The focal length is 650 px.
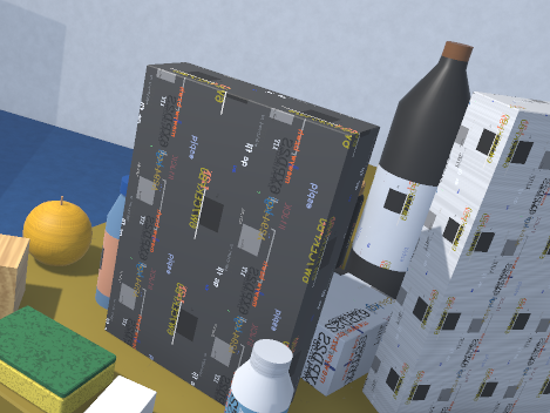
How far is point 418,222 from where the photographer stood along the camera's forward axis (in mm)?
802

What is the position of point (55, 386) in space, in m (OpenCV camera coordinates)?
(-0.172, 0.142, 0.487)

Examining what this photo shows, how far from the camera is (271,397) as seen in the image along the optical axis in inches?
18.84

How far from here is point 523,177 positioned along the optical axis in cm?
52.5

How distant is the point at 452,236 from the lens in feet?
1.790

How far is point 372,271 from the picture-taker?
0.830 metres

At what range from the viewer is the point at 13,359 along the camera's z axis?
0.502m

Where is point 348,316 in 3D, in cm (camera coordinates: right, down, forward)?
(7.0, 10.7, 64.0)

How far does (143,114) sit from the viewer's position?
53.8 centimetres

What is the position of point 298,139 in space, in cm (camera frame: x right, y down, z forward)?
(1.6, -4.9, 47.5)

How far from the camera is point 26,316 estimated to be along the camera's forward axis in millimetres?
560

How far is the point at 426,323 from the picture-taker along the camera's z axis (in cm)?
56.6
